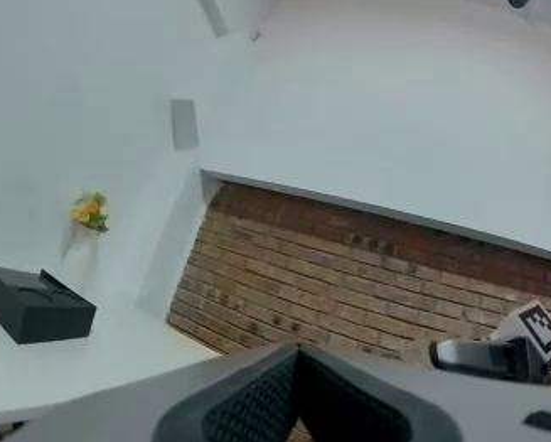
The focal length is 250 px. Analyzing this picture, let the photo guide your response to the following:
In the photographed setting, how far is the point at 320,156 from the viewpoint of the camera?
1.00 meters

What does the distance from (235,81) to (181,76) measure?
26.9 centimetres

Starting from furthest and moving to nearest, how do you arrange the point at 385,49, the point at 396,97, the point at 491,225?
the point at 385,49
the point at 396,97
the point at 491,225

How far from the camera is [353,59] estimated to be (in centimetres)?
113.4

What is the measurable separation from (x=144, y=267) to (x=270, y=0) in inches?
68.59

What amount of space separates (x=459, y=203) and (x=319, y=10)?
1.46 m

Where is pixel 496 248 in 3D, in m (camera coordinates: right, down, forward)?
(0.893, 0.111, 0.817)

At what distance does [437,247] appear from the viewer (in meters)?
0.89

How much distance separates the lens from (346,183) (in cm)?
93.0

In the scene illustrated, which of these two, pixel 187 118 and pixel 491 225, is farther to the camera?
pixel 187 118

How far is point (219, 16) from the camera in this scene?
1074 millimetres

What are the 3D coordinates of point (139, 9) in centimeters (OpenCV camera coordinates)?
(-53.9, -81.1, 76.3)

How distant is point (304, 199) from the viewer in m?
1.12

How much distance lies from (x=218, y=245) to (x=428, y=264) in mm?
907

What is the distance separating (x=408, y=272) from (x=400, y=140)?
1.730 feet

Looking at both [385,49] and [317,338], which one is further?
[385,49]

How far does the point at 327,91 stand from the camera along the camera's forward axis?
1.10 metres

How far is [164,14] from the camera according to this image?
87.0 centimetres

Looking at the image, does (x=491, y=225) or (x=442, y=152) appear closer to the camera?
(x=491, y=225)

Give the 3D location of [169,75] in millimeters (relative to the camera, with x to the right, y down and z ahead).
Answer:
(-477, -643, 1010)

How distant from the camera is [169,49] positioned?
3.167 feet

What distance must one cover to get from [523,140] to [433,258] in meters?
0.66

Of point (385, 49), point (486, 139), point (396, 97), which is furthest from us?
point (385, 49)
